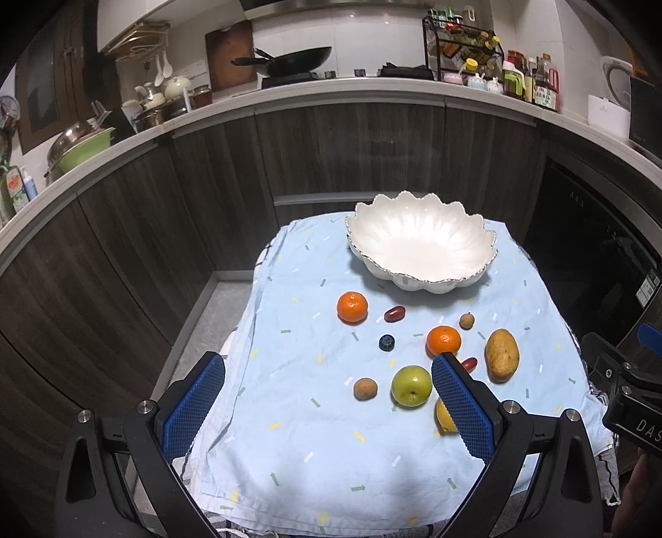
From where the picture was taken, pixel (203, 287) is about 42 in away.
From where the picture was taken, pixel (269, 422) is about 10 in away.
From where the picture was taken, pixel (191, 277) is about 38 in away.
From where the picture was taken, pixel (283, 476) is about 8 in away.
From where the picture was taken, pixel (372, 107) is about 24 in away.
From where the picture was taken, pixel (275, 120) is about 26 in away.
